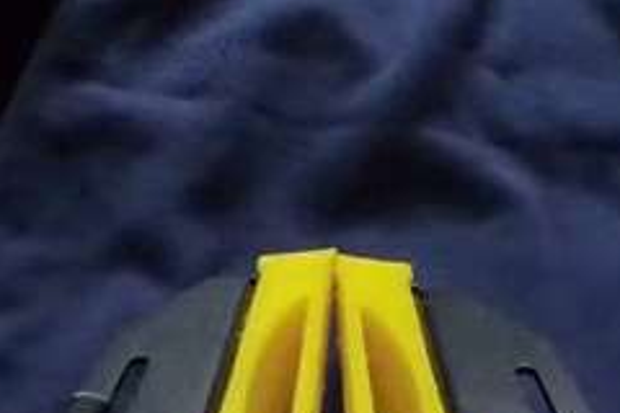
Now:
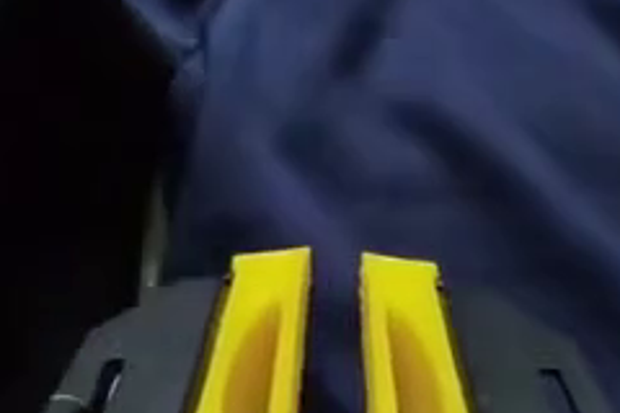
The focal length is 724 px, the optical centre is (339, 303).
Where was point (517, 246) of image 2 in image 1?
[362, 109]
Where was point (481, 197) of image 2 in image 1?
[332, 67]
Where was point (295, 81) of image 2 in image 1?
out of view
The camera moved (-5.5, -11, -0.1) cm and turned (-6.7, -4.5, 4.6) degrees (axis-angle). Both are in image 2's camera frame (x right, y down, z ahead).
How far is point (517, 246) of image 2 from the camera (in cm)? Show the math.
Same point in image 1: (362, 109)
Lens distortion: small
Without the rotation = (362, 109) rotated by (6.7, 4.5, -4.6) degrees = (401, 10)
Shift in y = 10 - 246 = -236 px
Pixels from centre = 10 - 303 = -293 px
Depth = (focal length × move down - pixels from centre × move ahead) / shift = (724 × (-11) - (-293) × (-0.1)) / (-236) = (-7964 - 29.3) / (-236) = -7993.3 / (-236) = 33.9 cm
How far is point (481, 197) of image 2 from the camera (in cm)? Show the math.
Same point in image 1: (332, 67)
Lens distortion: too large to triangulate
Estimated depth ≈ 34.1 cm
